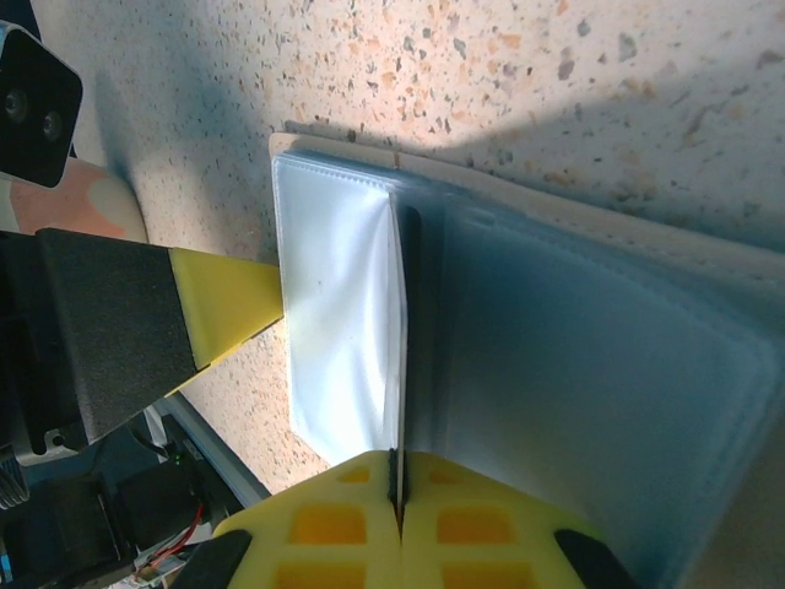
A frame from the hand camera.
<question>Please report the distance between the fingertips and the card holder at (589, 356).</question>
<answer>Close to 0.042 m.</answer>
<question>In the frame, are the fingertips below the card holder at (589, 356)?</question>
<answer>Yes.</answer>
